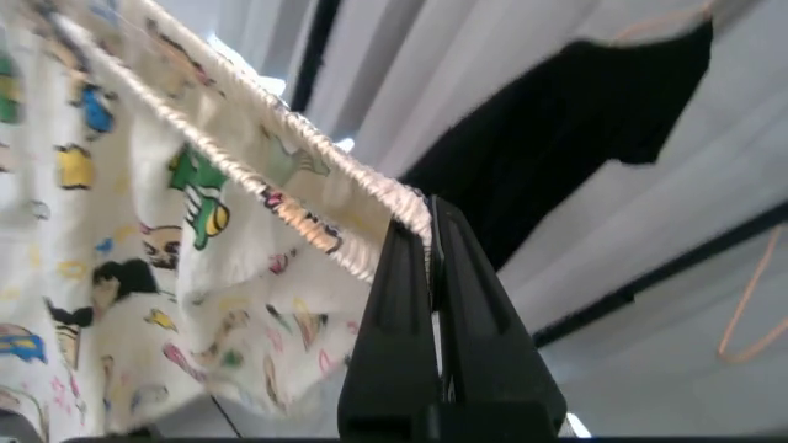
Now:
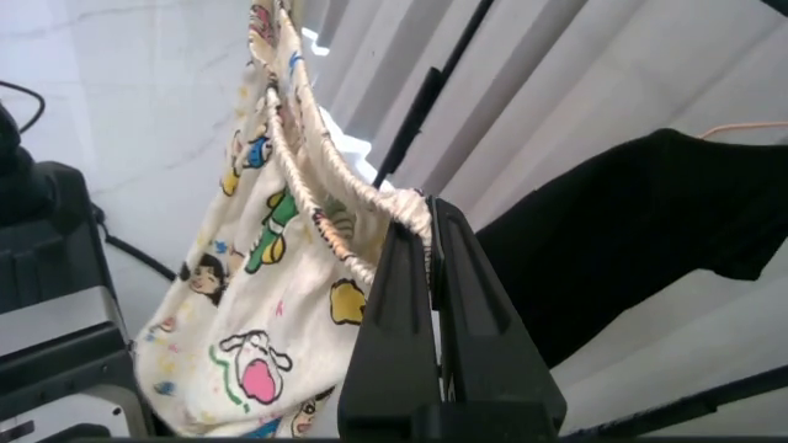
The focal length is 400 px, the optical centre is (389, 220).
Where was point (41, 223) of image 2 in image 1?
out of view
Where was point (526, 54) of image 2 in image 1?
out of view
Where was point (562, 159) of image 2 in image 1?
[476, 76]
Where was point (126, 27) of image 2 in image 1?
out of view
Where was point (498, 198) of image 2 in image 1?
[418, 126]
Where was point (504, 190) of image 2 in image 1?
[423, 117]
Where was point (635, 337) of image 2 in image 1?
[562, 242]
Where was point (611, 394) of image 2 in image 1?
[546, 297]
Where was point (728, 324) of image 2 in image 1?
[639, 216]
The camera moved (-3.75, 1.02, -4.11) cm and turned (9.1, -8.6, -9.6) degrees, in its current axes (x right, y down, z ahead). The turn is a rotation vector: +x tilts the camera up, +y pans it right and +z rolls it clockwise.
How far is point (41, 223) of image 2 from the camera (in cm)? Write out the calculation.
Match in image 1: out of view, so can't triangulate
Depth ≈ 50.2 cm
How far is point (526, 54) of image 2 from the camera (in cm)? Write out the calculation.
Match in image 1: out of view, so can't triangulate
Depth ≈ 110.4 cm
